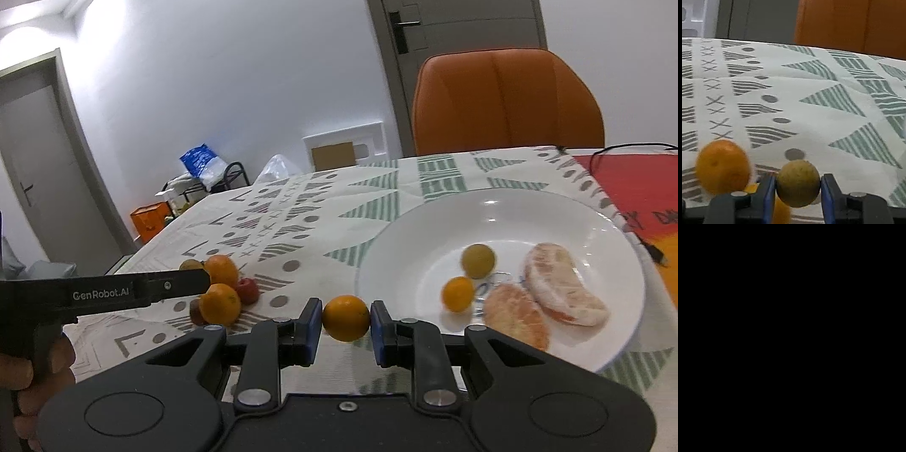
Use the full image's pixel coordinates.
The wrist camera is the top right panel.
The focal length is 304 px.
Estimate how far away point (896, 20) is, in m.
0.823
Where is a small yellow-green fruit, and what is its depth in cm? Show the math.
Position in the image: (798, 183)
Endpoints: (798, 159), (798, 207)
Apparent span = 207 - 159 = 48 px
True span ≈ 2.4 cm
Distance = focal length × true span / apparent span = 304 × 2.4 / 48 = 15.2 cm
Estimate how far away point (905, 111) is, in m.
0.394
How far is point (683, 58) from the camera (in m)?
0.396
